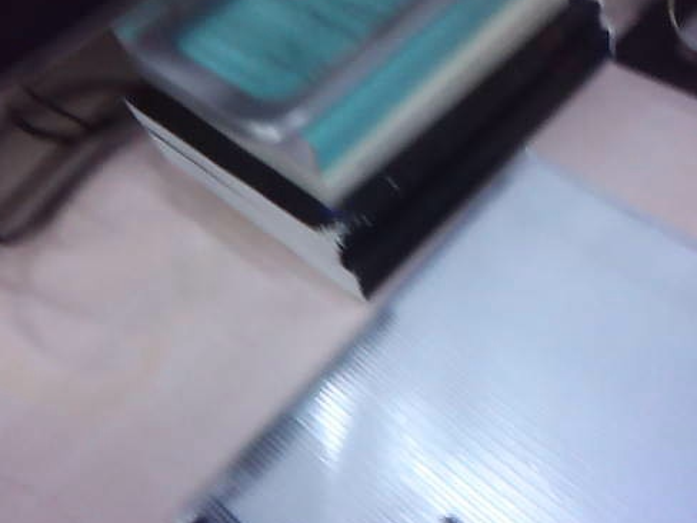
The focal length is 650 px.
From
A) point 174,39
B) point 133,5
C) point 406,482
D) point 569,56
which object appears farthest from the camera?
point 569,56

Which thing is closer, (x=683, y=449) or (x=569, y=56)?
(x=683, y=449)

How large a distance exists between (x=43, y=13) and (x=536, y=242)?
295 millimetres

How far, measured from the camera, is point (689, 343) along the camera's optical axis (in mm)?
360

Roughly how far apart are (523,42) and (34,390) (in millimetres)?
392

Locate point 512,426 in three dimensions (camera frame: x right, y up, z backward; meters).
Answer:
(0.089, -0.090, -0.346)

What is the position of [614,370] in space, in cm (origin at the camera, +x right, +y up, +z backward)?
(15.0, -6.2, -35.6)

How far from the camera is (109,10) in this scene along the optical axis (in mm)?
303

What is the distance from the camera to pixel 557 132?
469 millimetres

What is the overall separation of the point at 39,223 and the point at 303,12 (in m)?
0.239

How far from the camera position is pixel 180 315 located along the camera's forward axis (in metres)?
0.420

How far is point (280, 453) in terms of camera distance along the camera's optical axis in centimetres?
35.7

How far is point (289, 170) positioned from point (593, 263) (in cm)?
19.8

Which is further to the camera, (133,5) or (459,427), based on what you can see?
(459,427)

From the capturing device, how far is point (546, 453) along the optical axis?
0.336 m

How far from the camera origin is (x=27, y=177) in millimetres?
493

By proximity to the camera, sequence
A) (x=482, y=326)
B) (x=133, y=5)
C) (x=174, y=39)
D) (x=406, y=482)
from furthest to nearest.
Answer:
1. (x=174, y=39)
2. (x=482, y=326)
3. (x=406, y=482)
4. (x=133, y=5)

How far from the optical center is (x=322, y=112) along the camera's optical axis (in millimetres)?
366

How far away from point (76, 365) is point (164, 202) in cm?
13.1

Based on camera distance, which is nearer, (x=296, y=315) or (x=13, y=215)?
(x=296, y=315)

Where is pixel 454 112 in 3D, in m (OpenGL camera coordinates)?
(0.070, 0.099, -0.427)

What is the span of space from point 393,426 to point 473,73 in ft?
0.783

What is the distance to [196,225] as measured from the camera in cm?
46.2
